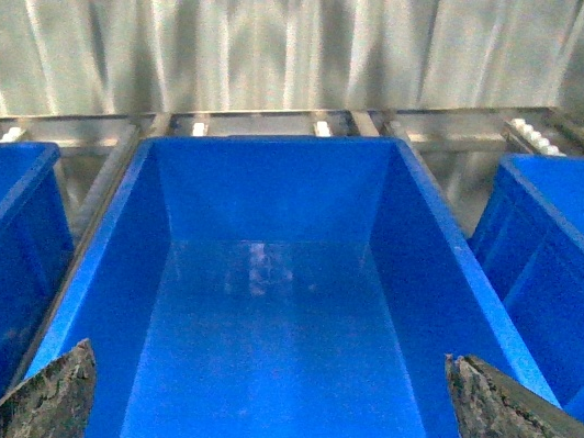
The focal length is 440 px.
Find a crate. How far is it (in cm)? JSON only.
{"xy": [272, 295], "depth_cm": 62.6}
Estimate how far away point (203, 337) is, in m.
0.565
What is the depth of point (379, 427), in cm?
45.4
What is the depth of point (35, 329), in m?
0.545
